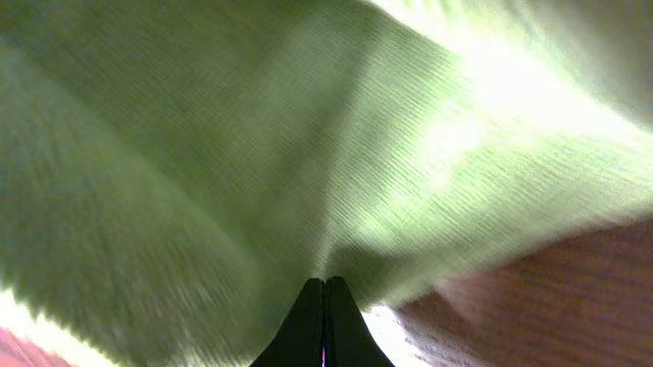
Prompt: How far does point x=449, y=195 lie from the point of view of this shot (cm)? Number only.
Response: 10.0

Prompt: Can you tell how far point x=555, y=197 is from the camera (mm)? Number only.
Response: 89

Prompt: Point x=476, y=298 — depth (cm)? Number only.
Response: 9.5

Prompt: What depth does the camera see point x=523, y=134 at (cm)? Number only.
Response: 9.2

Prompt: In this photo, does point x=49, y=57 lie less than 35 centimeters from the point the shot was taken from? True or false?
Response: True.

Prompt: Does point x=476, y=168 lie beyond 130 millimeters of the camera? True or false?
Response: False.

